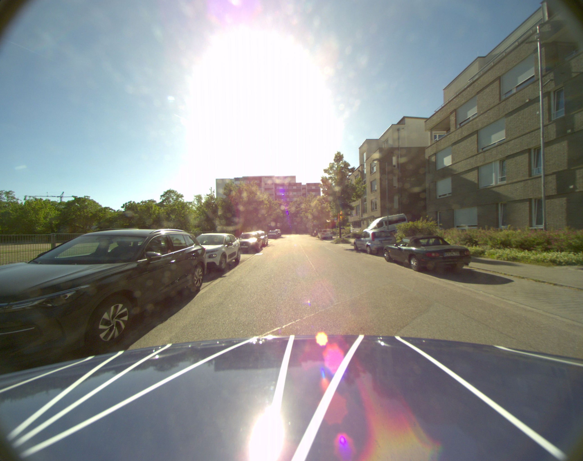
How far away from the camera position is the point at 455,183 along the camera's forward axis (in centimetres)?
1835

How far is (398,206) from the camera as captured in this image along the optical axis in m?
29.3

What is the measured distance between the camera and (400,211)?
29.0m

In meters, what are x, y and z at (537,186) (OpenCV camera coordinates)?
(14.60, -2.74, 12.23)

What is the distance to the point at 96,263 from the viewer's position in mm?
4274

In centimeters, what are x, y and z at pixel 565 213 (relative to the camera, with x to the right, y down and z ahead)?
(1471, -102, 1103)

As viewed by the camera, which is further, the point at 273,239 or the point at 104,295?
the point at 273,239

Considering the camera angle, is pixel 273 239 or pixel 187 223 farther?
pixel 187 223

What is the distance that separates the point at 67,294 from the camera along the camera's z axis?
2446mm

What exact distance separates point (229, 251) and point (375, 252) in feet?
28.5

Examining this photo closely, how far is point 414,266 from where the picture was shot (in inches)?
289

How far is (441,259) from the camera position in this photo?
263 inches

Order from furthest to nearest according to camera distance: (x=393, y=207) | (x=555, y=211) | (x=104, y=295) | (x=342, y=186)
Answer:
(x=393, y=207)
(x=342, y=186)
(x=555, y=211)
(x=104, y=295)

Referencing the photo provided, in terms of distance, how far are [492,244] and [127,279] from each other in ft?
46.9

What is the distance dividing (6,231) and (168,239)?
3155 inches

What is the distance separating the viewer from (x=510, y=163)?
1372 centimetres

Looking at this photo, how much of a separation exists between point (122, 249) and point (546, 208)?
19.6m

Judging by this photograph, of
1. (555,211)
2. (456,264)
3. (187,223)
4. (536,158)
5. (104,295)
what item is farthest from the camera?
(187,223)

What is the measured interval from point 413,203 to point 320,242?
603 inches

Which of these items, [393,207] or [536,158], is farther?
[393,207]

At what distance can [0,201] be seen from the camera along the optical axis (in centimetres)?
7813

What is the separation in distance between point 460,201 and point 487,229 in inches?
141

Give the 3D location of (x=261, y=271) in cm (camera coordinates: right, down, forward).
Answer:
(-129, 162, 859)
